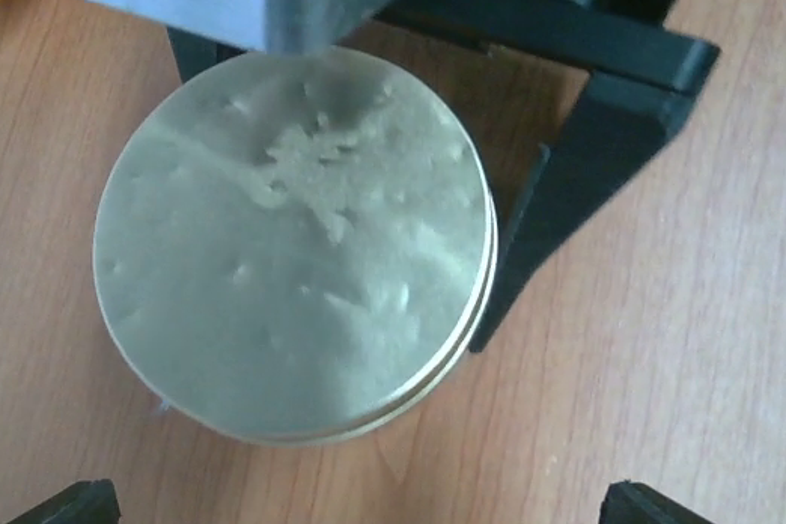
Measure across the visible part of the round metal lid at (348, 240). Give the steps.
Physical span ≈ 8.2 cm
Edges: (93, 258), (490, 231)
Span in the image = √((490 - 93)² + (258 - 231)²) = 398 px
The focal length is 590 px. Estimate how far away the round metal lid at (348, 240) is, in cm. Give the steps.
Depth = focal length × physical span / span in the image = 590 × 8.2 / 398 = 12.2 cm
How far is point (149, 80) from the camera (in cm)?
20.9
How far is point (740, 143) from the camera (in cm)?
17.0
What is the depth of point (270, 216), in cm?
12.0
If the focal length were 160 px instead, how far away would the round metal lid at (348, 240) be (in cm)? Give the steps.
Depth = focal length × physical span / span in the image = 160 × 8.2 / 398 = 3.3 cm
